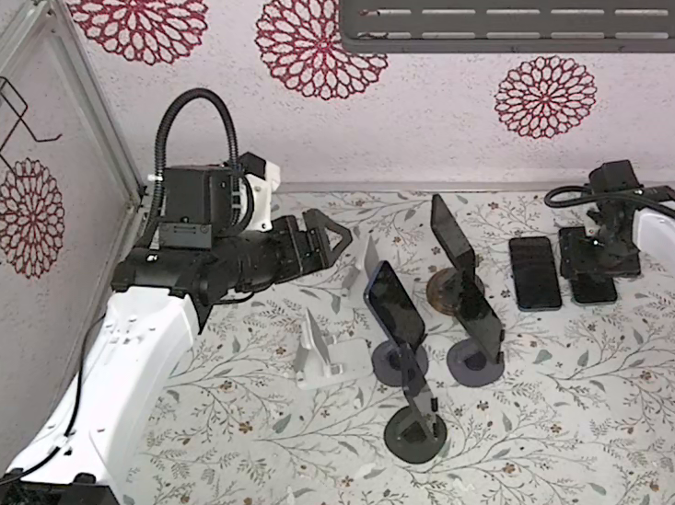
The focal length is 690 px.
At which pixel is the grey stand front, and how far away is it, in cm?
(413, 435), 91.4 cm
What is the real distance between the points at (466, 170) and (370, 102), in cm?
22.8
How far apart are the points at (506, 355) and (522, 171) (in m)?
0.40
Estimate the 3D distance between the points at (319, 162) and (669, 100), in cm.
61.9
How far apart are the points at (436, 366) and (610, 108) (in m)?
0.54
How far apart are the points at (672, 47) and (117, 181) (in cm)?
95.4
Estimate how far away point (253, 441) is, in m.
0.94
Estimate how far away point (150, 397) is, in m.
0.52
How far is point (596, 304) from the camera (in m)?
1.07
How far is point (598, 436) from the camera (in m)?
0.94
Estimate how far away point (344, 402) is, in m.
0.97
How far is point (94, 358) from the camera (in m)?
0.51
